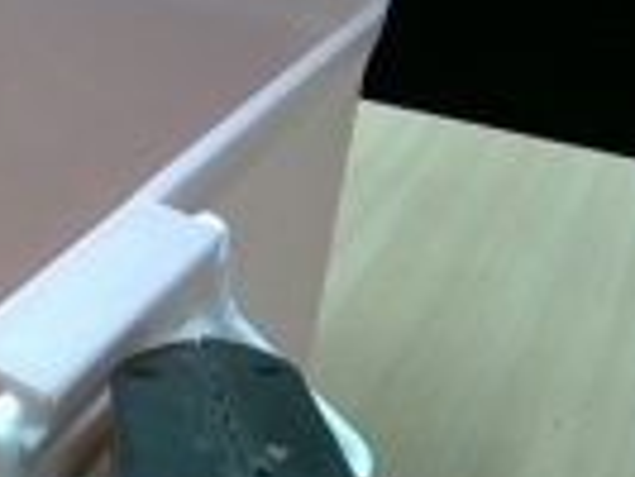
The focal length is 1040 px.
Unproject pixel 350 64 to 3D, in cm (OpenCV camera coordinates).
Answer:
(0.4, -2.6, 16.6)

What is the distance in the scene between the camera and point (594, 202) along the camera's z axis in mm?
400

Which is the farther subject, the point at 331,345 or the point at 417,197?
the point at 417,197

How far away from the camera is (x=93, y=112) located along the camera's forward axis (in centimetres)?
22.4

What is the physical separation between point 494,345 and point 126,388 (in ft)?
0.799

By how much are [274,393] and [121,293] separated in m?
0.016

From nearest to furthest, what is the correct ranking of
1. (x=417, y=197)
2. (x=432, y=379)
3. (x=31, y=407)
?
(x=31, y=407)
(x=432, y=379)
(x=417, y=197)

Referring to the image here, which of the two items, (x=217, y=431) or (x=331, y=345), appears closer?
(x=217, y=431)

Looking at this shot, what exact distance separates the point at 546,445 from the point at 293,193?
14.7 centimetres

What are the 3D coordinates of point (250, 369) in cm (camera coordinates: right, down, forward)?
(-0.6, 1.2, 9.3)

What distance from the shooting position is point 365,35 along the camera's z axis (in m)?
0.168

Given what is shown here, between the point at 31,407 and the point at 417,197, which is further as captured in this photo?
the point at 417,197

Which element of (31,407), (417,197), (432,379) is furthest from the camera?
(417,197)

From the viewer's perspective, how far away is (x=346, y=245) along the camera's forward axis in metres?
0.356

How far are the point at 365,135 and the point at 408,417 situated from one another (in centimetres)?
16.9

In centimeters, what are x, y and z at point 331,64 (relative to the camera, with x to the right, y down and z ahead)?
(0.1, -2.4, 15.2)

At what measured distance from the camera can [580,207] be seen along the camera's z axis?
1.300 feet

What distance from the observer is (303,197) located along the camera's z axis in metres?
0.173

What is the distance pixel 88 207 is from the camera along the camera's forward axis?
0.783 feet

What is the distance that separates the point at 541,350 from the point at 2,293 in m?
0.158

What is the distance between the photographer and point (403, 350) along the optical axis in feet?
1.023

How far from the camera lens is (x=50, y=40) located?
219mm

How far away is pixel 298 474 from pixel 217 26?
138mm
